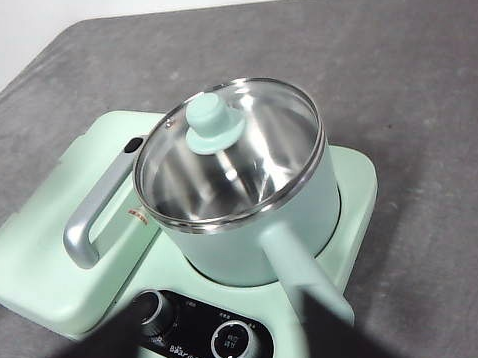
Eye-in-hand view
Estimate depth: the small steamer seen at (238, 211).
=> ~31.0 centimetres
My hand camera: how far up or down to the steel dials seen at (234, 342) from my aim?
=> down: 14.5 centimetres
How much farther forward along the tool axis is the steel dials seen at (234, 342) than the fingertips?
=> ~16.0 centimetres
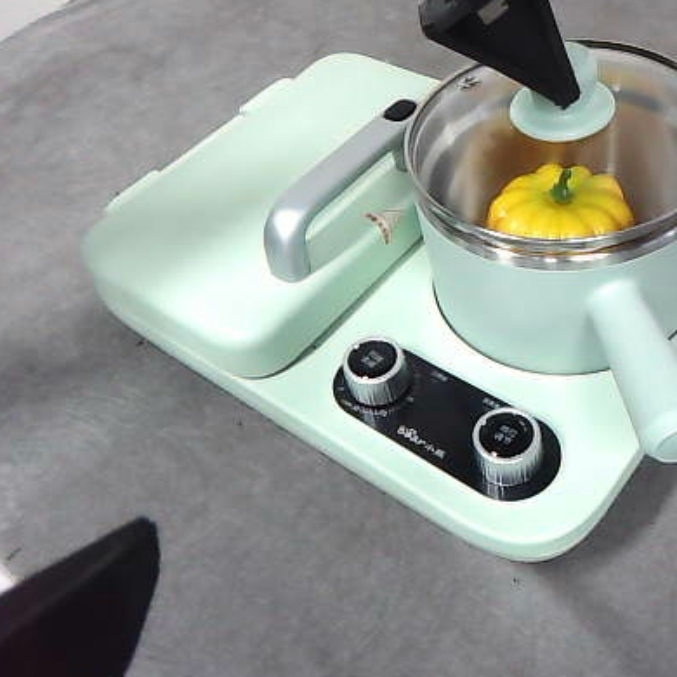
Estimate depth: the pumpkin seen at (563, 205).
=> ~42.0 centimetres
